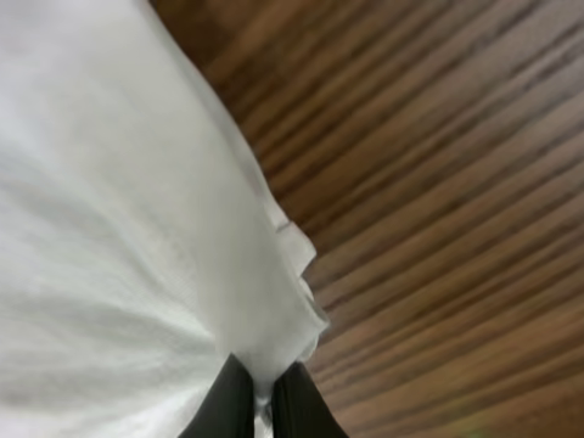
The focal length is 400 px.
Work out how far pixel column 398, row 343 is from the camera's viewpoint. 0.113 meters
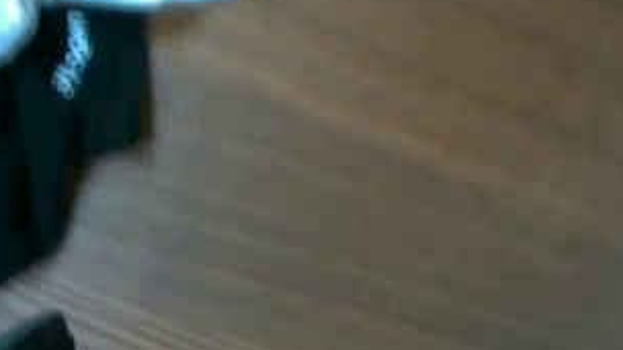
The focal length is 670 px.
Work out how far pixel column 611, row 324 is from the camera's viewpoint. 0.372 meters
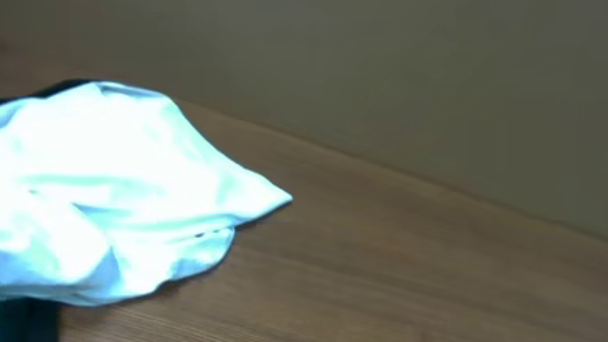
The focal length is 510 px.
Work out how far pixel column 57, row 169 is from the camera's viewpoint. 0.381 meters
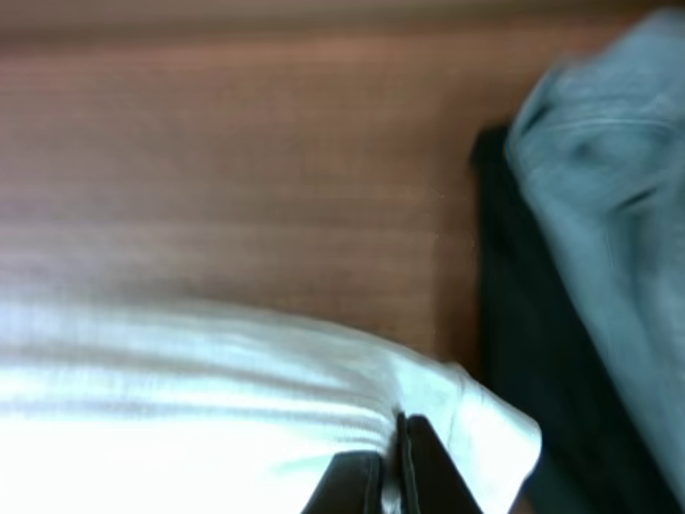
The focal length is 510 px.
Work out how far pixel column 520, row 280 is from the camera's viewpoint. 0.198 meters
